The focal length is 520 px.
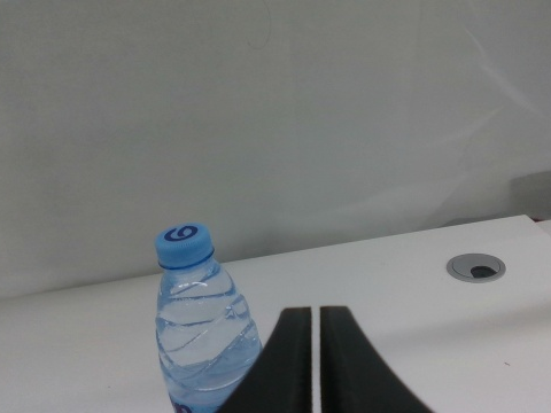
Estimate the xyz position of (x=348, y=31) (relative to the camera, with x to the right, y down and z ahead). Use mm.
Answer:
(76, -183, 542)

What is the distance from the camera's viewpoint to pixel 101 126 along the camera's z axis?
1.808 feet

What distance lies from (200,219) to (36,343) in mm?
209

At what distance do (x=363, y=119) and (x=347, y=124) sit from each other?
0.75 inches

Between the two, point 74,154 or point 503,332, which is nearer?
point 503,332

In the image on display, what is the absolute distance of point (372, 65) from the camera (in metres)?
0.561

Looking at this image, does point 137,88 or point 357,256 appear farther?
point 357,256

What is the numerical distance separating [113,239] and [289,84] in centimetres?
26.7

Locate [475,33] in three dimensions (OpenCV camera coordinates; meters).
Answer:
(0.219, -0.189, 0.565)

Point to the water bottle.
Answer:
[199,337]

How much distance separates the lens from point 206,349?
28.9 cm

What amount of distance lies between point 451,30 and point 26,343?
21.52 inches

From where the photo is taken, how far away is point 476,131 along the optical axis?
611 mm

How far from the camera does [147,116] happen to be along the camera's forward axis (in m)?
0.552

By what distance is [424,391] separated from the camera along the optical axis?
37.5 cm

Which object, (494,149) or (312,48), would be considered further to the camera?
(494,149)

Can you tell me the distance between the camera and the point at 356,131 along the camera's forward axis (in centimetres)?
58.9

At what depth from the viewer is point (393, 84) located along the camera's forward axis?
1.880 feet
